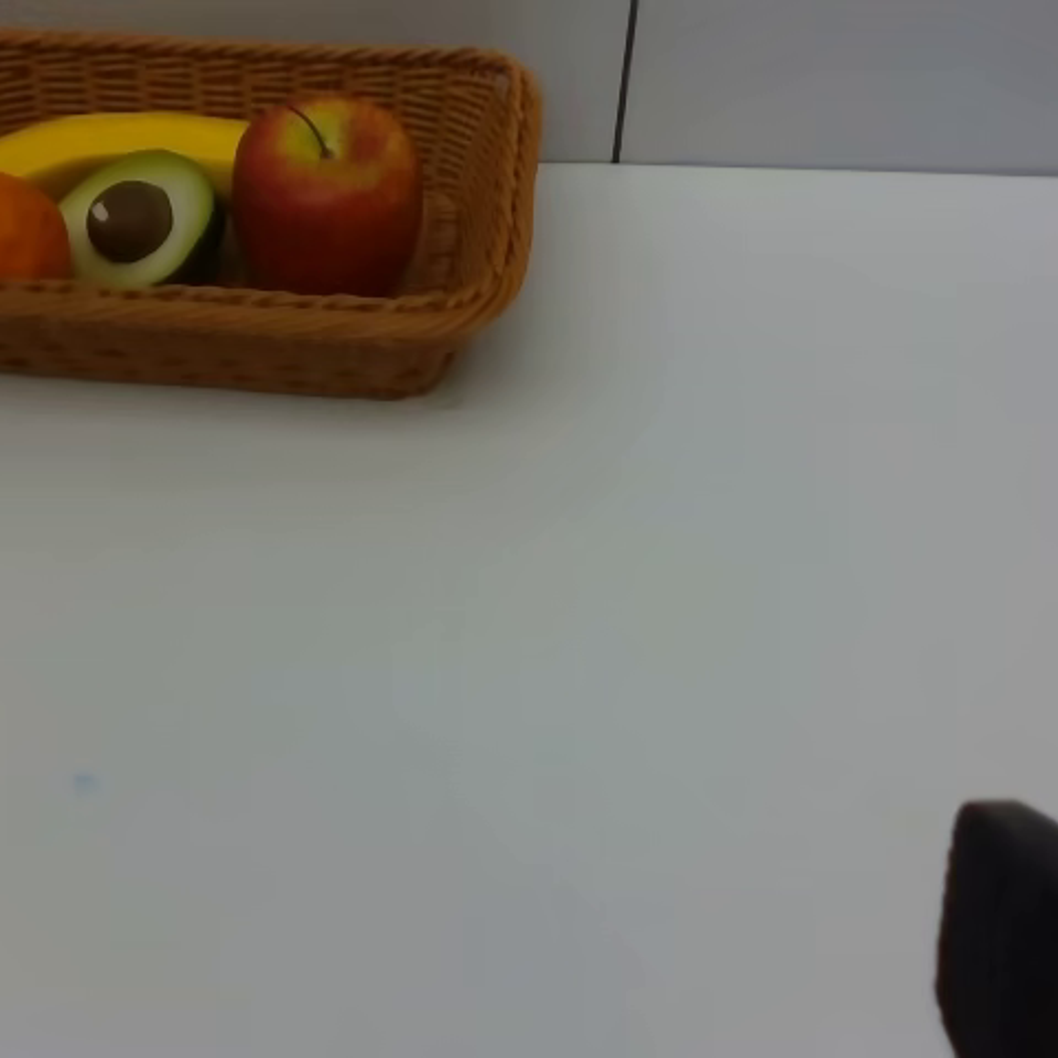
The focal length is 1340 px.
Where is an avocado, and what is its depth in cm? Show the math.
Position in the image: (144, 221)
Opposite edges: (68, 226), (224, 211)
Span in pixels = √((224 − 68)² + (226 − 211)²) = 157 px
Actual span ≈ 6.7 cm
Depth = focal length × actual span ÷ span in pixels = 1340 × 6.7 ÷ 157 = 57.2 cm
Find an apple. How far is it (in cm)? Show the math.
Position in the image: (327, 186)
Opposite edges: (232, 192), (421, 199)
Span in pixels = √((421 − 232)² + (199 − 192)²) = 189 px
Actual span ≈ 8.0 cm
Depth = focal length × actual span ÷ span in pixels = 1340 × 8.0 ÷ 189 = 56.7 cm
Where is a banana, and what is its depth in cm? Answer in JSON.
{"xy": [56, 153], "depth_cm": 60.2}
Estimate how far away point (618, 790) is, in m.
0.448
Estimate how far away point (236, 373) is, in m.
0.564
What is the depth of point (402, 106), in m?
0.655
